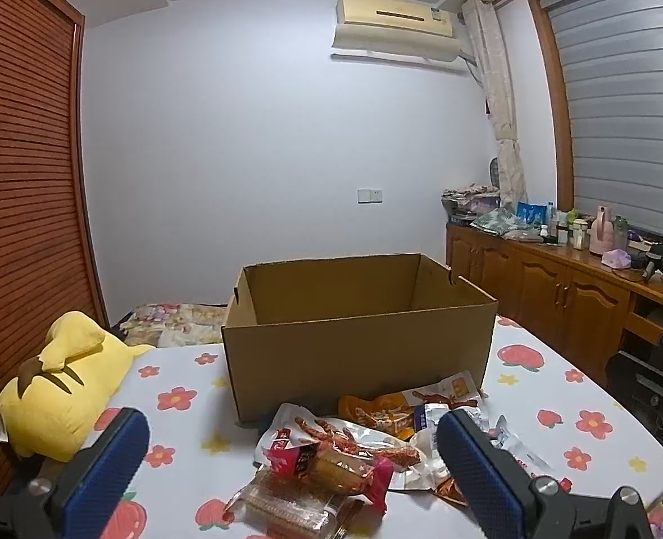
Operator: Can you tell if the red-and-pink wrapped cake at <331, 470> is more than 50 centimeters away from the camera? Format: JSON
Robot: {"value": false}
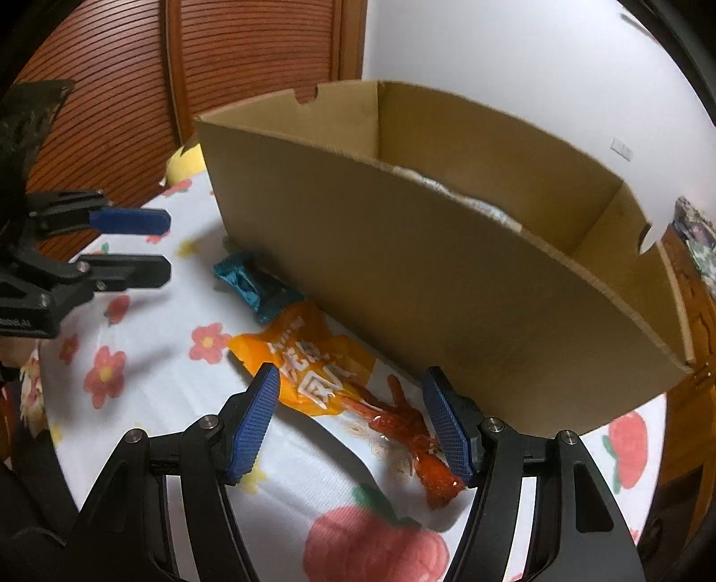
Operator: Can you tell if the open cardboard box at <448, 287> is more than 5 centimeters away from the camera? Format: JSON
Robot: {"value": true}
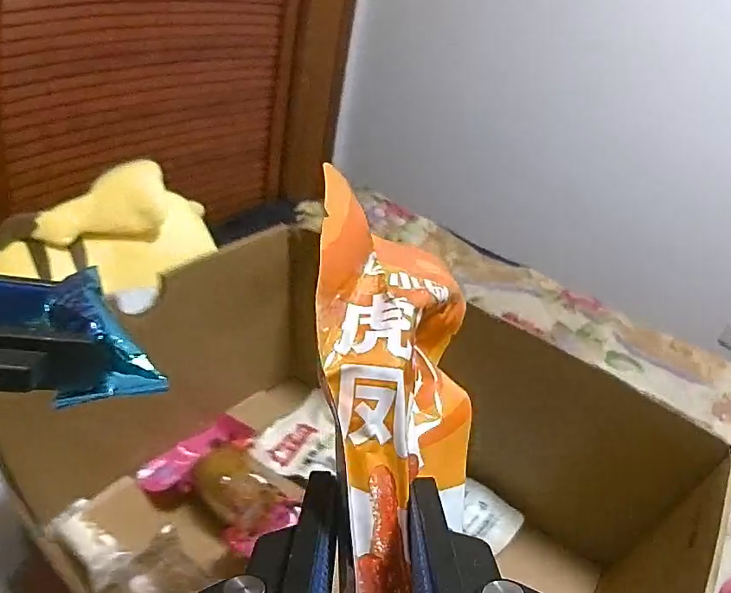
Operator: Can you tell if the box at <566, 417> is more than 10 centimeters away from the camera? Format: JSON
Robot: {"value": true}
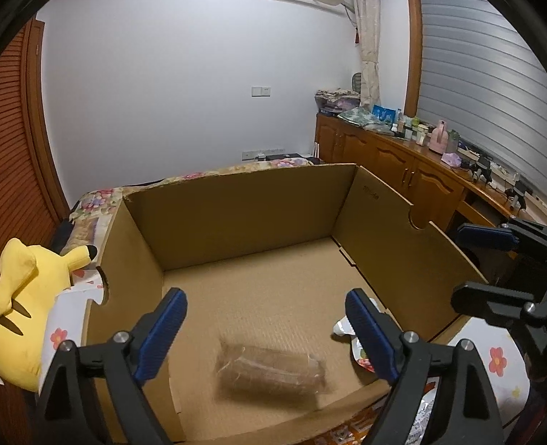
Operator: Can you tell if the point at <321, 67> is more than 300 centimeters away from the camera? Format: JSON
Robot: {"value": false}
